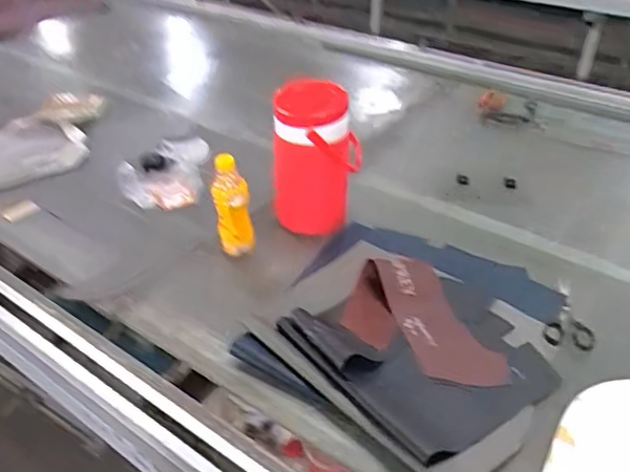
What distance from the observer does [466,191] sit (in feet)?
4.15

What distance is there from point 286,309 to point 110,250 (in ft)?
1.17

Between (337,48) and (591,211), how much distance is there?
903 mm

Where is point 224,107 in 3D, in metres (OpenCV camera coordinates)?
(-0.239, -0.338, 1.600)

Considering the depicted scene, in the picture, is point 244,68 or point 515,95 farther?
point 244,68

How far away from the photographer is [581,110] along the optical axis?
4.686 feet

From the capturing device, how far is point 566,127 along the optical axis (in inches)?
55.84

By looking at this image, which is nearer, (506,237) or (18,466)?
(506,237)

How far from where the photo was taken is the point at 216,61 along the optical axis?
1.87 metres

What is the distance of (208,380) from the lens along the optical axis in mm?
853

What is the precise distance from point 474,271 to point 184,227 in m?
0.52

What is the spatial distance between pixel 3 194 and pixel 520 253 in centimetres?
98.7

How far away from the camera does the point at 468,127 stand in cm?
144.9

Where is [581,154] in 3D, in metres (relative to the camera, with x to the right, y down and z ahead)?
(0.590, -0.181, 1.349)

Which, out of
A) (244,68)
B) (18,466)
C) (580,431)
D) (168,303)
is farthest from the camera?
(244,68)

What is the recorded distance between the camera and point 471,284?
987mm

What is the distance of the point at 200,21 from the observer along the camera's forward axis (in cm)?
205.0

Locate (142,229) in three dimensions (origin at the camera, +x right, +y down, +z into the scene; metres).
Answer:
(-0.314, -0.012, 1.105)

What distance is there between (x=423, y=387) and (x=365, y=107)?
0.93 m

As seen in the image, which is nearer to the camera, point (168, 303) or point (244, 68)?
point (168, 303)

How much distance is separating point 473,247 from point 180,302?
0.53 metres

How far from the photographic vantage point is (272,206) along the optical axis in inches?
43.88

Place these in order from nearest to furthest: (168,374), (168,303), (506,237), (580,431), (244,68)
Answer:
(580,431) < (168,374) < (168,303) < (506,237) < (244,68)
